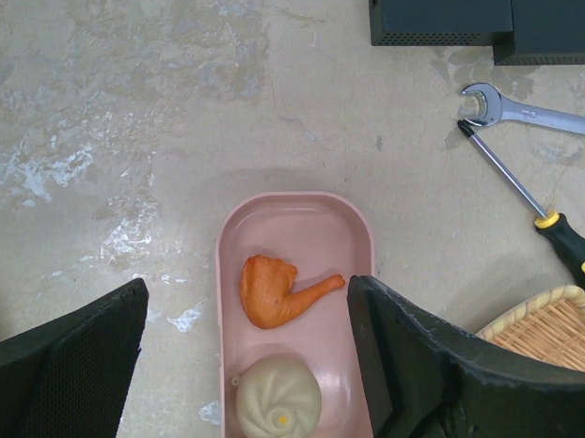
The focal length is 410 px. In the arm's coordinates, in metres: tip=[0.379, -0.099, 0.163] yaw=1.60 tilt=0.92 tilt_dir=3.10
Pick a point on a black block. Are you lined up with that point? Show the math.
Black block: pixel (573, 20)
Where the gripper would land if lowered vertically: (245, 266)
Error right in the picture ≈ 0.241 m
Error up in the picture ≈ 0.183 m
Picture right, in the arm's axes = (cos(yaw), sin(yaw)) = (cos(1.60), sin(1.60)) = (-0.029, 1.000)
Picture up, in the arm's axes = (-sin(yaw), cos(yaw)) = (-1.000, -0.029)
Move = error right * picture right + error up * picture up = 0.241 * (-0.029, 1.000) + 0.183 * (-1.000, -0.029) = (-0.190, 0.236) m
Goal = tip + move = (0.379, -0.099) + (-0.190, 0.236) = (0.189, 0.137) m
Length of the move = sqrt((-0.190)^2 + 0.236^2) = 0.303 m
Lined up (within 0.02 m)? 0.303 >= 0.02, so no
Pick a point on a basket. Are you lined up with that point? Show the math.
Basket: pixel (553, 329)
Where the gripper would land if lowered vertically: (245, 266)
Error right in the picture ≈ 0.224 m
Error up in the picture ≈ -0.047 m
Picture right, in the arm's axes = (cos(yaw), sin(yaw)) = (cos(1.60), sin(1.60)) = (-0.029, 1.000)
Picture up, in the arm's axes = (-sin(yaw), cos(yaw)) = (-1.000, -0.029)
Move = error right * picture right + error up * picture up = 0.224 * (-0.029, 1.000) + (-0.047) * (-1.000, -0.029) = (0.041, 0.225) m
Goal = tip + move = (0.379, -0.099) + (0.041, 0.225) = (0.420, 0.126) m
Length of the move = sqrt(0.041^2 + 0.225^2) = 0.229 m
Lined up (within 0.02 m)? 0.229 >= 0.02, so no
